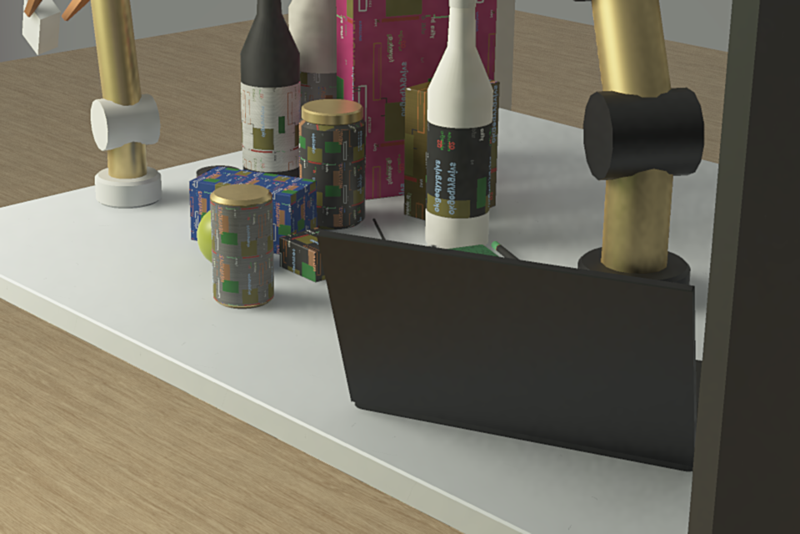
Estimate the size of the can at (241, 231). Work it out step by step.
True size ≈ 13.3 cm
Edges: (240, 183), (244, 308)
Size in pixels = √((244 - 240)² + (308 - 183)²) = 125 px
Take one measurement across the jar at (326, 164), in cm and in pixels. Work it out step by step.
True size ≈ 8.0 cm
Edges: (299, 164), (365, 164)
Size in pixels = 365 - 299 = 66 px
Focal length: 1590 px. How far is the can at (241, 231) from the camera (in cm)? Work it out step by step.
Distance = focal length × true size / size in pixels = 1590 × 13.3 / 125 = 169.2 cm
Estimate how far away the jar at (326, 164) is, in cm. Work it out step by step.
Distance = focal length × true size / size in pixels = 1590 × 8.0 / 66 = 192.7 cm
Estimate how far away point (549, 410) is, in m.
1.377
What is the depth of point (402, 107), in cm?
204.1
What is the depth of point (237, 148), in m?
5.443
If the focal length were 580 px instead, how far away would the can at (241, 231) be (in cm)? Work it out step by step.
Distance = focal length × true size / size in pixels = 580 × 13.3 / 125 = 61.7 cm
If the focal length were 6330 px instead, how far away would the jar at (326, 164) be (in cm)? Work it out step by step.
Distance = focal length × true size / size in pixels = 6330 × 8.0 / 66 = 767.3 cm
